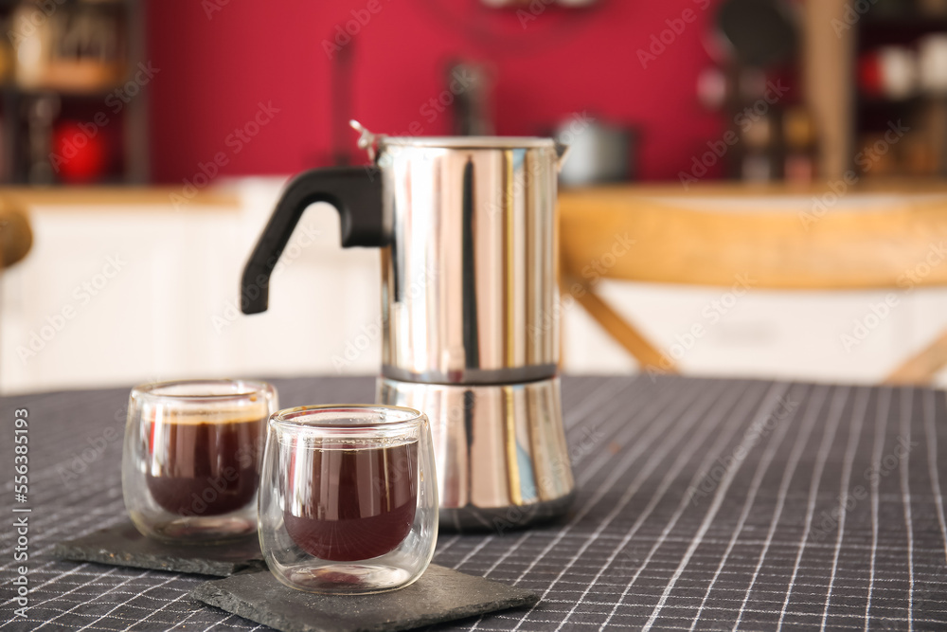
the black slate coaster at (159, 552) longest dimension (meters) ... 0.09
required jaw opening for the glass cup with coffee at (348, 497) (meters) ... 0.07
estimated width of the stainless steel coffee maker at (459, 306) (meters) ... 0.15
